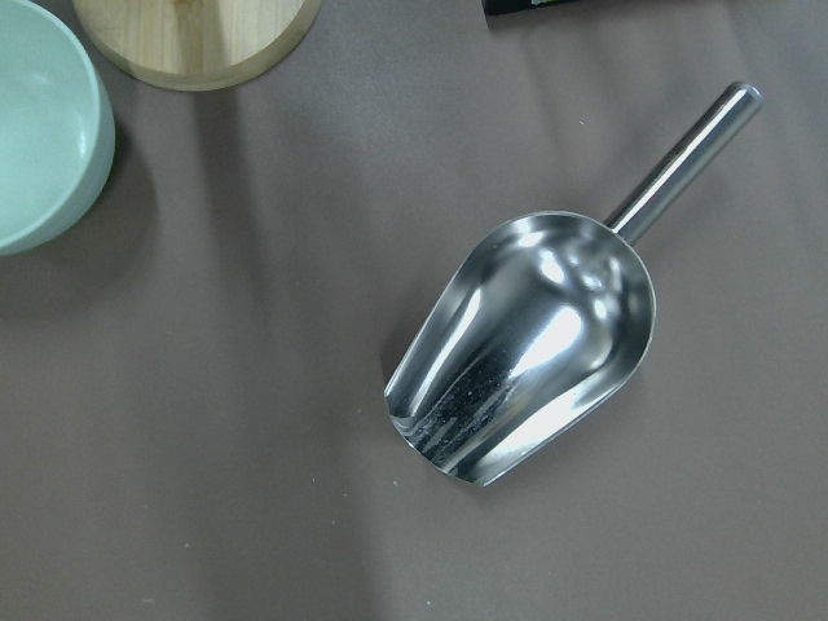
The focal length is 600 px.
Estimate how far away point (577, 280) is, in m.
0.300
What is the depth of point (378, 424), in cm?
32.2
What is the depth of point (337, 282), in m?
0.330
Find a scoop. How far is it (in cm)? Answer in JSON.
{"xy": [538, 329], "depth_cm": 30.3}
